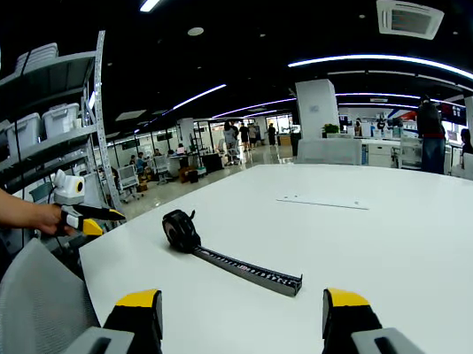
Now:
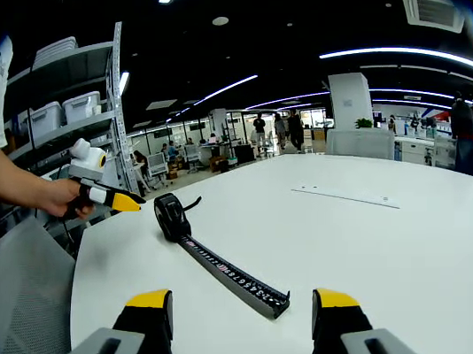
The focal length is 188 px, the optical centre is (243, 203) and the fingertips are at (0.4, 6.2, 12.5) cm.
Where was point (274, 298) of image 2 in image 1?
[292, 281]
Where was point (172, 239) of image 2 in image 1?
[184, 250]
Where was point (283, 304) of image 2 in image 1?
[298, 285]
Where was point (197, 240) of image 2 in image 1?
[210, 249]
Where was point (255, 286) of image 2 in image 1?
[274, 276]
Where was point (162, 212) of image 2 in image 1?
[175, 227]
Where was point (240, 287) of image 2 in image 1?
[263, 279]
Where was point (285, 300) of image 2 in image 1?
[299, 281]
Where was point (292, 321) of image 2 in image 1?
[307, 295]
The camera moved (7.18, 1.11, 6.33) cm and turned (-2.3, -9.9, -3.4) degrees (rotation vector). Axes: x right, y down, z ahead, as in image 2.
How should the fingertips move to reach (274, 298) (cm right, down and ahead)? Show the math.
In image 1: (292, 281)
Lens distortion: noticeable, but triangulation still works here
Without the rotation = (292, 281) rotated by (2.3, 9.9, 3.4) degrees = (323, 281)
Parallax in x = 323 − 274 = 49 px
Pixels from centre = 323 − 243 = 80 px
Depth = (focal length × move right − pixels from centre × move ahead) ÷ parallax = (188 × 7.18 − 80 × 6.33) ÷ 49 = (1349.84 − 506.4) ÷ 49 = 843.44 ÷ 49 = 17.2 cm
Right of the camera ≈ 3.2 cm
Down from the camera ≈ 9.6 cm
Offset = (right, down, depth) − fingertips = (3.2, 9.6, 17.2) − (0.4, 6.2, 12.5) = (2.8, 3.4, 4.7) cm
Is that point where the fingertips would close? no
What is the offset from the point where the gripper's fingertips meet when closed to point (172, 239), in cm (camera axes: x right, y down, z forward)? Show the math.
In image 1: (184, 250)
Lens distortion: small
Without the rotation = (184, 250) rotated by (2.3, 9.9, 3.4) degrees = (216, 238)
Parallax in x = 216 − 172 = 44 px
Pixels from centre = 216 − 243 = -27 px
Depth = (focal length × move right − pixels from centre × move ahead) ÷ parallax = (188 × 7.18 − (-27) × 6.33) ÷ 44 = (1349.84 − (-170.91)) ÷ 44 = 1520.75 ÷ 44 = 34.6 cm
Right of the camera ≈ -13.9 cm
Down from the camera ≈ 7.0 cm
Offset = (right, down, depth) − fingertips = (-13.9, 7.0, 34.6) − (0.4, 6.2, 12.5) = (-14.3, 0.8, 22.1) cm
Is that point where the fingertips would close? no
